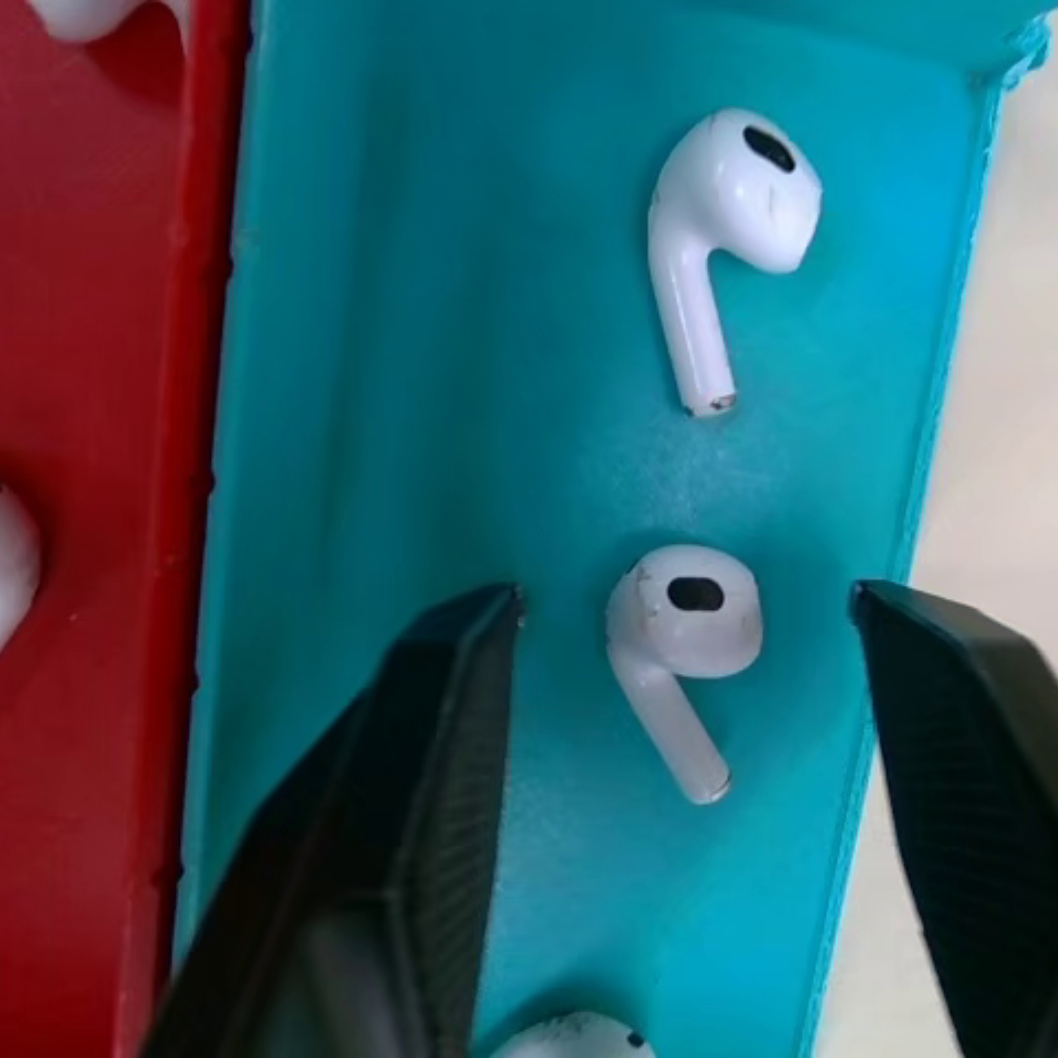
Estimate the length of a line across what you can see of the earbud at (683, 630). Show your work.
Real size ≈ 2.6 cm
Edges: (656, 747), (703, 547)
Size in the image = √((703 − 656)² + (747 − 547)²) = 205 px
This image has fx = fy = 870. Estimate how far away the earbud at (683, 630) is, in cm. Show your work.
Distance from the camera = focal length × real size ÷ size in the image = 870 × 2.6 ÷ 205 = 11.0 cm
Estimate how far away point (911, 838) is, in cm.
9.0
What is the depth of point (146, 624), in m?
0.074
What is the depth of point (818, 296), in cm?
11.2
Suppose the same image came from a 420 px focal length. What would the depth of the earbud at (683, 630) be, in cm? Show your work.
Distance from the camera = focal length × real size ÷ size in the image = 420 × 2.6 ÷ 205 = 5.3 cm
